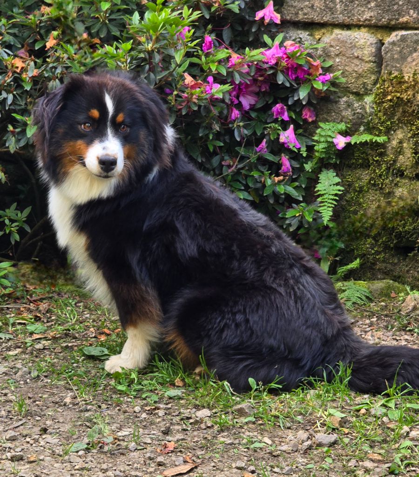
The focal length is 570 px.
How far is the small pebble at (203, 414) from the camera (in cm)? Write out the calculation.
Edge pixels: (195, 415), (211, 412)
True size ≈ 8.8 cm
Apparent size = √((211 − 195)² + (415 − 412)²) = 16 px
Depth = focal length × true size ÷ apparent size = 570 × 8.8 ÷ 16 = 313.5 cm
